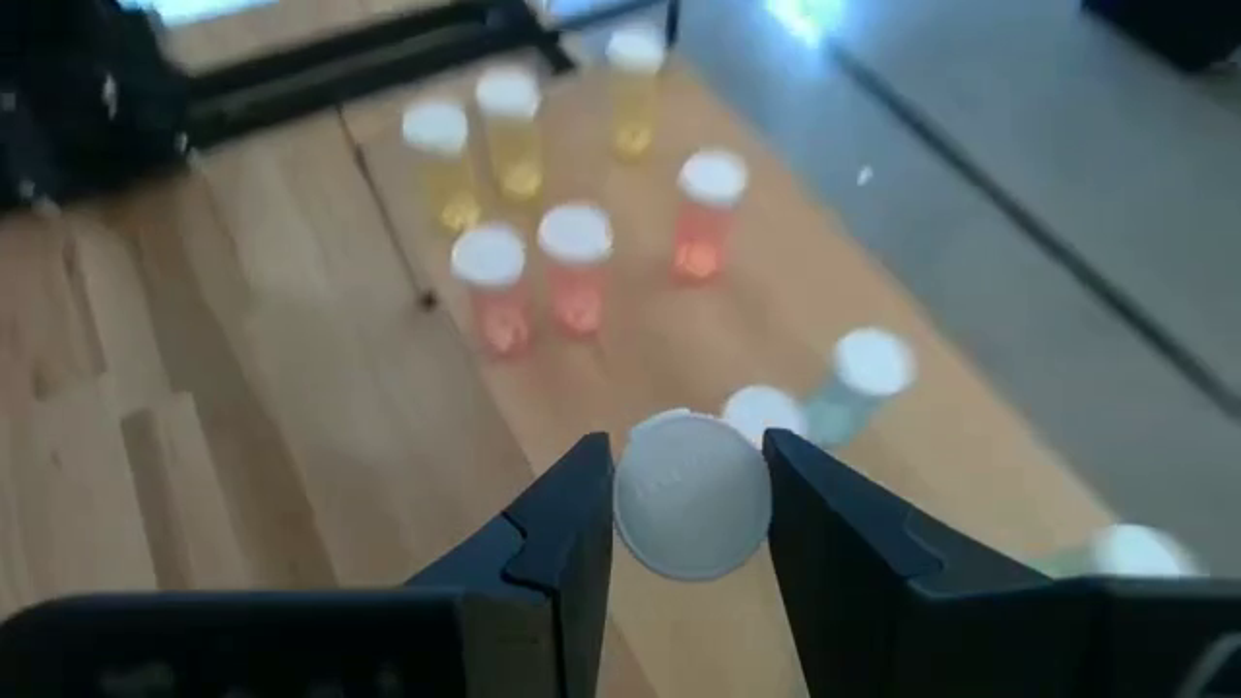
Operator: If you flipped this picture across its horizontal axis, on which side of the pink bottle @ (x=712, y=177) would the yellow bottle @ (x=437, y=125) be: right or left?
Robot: left
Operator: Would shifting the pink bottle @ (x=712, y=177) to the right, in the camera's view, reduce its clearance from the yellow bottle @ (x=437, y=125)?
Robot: no
